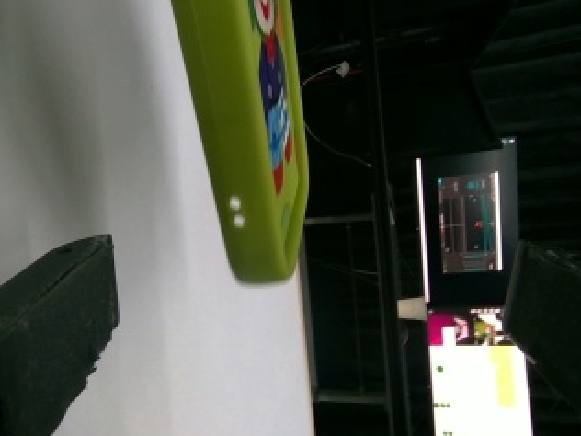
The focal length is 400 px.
Report the depth value at point 83,280. ~7.2 cm
If I drew a straight line from the case @ 249,137 to point 330,59, how long would it be? ~166.8 cm
How far back from the lens is the case @ 249,137? ~8.1 cm
Checking: how far is point 512,32 from my camera right now? ~170.2 cm
